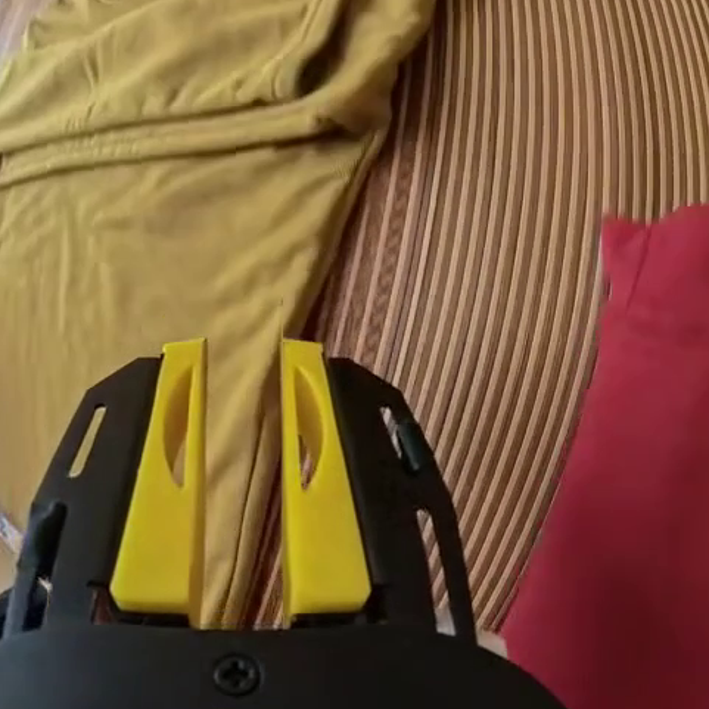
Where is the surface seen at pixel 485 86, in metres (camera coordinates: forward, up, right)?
(0.236, 0.169, 0.095)

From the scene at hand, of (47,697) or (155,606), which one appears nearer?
(47,697)

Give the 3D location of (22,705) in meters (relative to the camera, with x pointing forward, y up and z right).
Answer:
(0.028, -0.046, -0.037)

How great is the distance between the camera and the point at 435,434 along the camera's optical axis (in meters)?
0.252

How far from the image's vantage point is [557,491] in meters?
0.229

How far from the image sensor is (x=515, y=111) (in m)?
0.232

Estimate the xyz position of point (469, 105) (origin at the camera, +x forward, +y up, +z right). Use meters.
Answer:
(0.240, 0.156, 0.083)

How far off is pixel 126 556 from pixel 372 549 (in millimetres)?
43

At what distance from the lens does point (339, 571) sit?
6.6 centimetres

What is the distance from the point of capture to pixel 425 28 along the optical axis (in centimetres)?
23.6

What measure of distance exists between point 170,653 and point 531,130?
291 millimetres

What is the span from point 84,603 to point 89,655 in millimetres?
13

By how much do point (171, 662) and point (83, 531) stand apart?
31 mm

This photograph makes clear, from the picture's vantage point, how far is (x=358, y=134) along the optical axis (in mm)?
252

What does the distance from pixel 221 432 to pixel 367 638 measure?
0.783 feet

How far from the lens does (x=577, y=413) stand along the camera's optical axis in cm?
22.9

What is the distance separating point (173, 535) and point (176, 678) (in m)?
0.028

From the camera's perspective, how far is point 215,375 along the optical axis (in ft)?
0.894

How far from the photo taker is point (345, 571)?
0.216 ft
